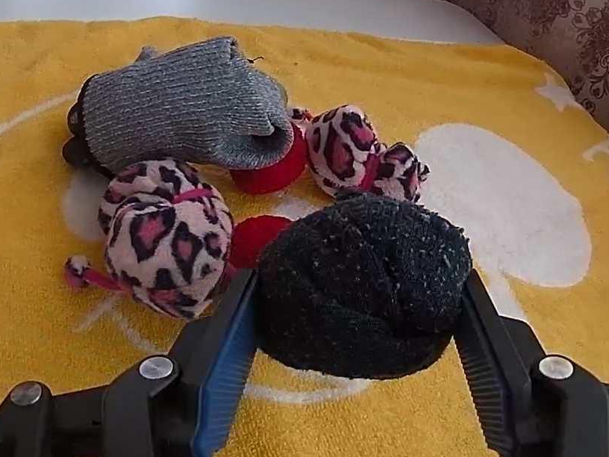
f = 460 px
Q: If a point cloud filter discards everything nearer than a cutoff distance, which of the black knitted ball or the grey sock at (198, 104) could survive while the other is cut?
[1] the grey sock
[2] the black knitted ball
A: [1] the grey sock
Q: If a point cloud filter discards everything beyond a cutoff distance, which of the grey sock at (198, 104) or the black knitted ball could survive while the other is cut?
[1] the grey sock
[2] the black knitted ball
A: [2] the black knitted ball
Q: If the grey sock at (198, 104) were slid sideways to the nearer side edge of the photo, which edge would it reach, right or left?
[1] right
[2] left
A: [2] left
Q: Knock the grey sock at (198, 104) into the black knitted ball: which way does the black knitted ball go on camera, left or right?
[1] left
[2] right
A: [2] right
